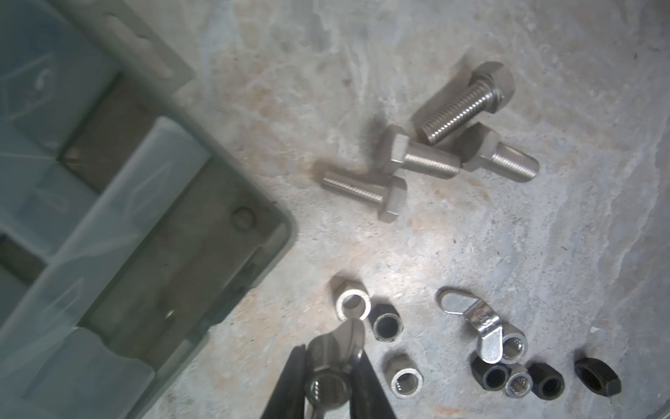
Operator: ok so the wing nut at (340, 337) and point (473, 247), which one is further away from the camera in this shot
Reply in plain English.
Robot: Comparing how far the wing nut at (340, 337) and point (473, 247) are from the camera, the farther is point (473, 247).
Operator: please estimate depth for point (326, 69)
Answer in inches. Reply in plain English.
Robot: The range from the camera to point (326, 69) is 5.5 inches.
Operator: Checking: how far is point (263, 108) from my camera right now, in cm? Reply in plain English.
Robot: From the viewpoint of this photo, point (263, 108) is 14.0 centimeters away.
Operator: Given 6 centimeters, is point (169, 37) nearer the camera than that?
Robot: no
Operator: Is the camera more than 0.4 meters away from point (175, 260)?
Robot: no
